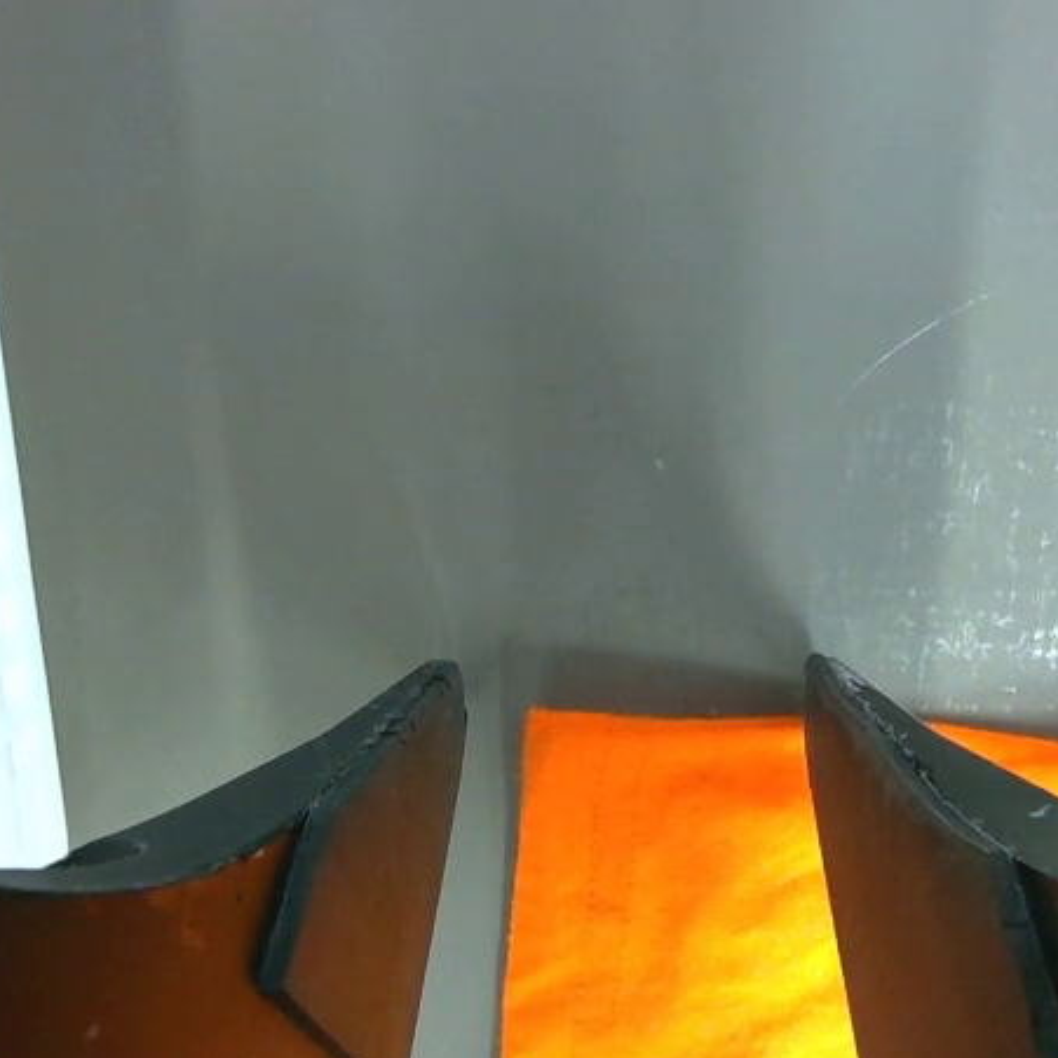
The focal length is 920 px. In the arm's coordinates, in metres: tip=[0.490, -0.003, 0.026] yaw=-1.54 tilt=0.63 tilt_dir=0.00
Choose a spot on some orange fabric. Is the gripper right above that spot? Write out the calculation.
Orange fabric: at (672, 998)
Going straight down, the gripper lands at: (629, 672)
Error right in the image ≈ 0.007 m
Error up in the image ≈ -0.065 m
Image right, in the arm's axes = (cos(yaw), sin(yaw)) = (cos(-1.54), sin(-1.54)) = (0.031, -1.000)
Image up, in the arm's axes = (-sin(yaw), cos(yaw)) = (1.000, 0.031)
Move = error right · image right + error up · image up = 0.007 · (0.031, -1.000) + (-0.065) · (1.000, 0.031) = (-0.065, -0.009) m
Goal = tip + move = (0.490, -0.003) + (-0.065, -0.009) = (0.425, -0.012) m
Length of the move = √((-0.065)² + (-0.009)²) = 0.066 m
Lined up (within 0.02 m)? 0.066 ≥ 0.02, so no
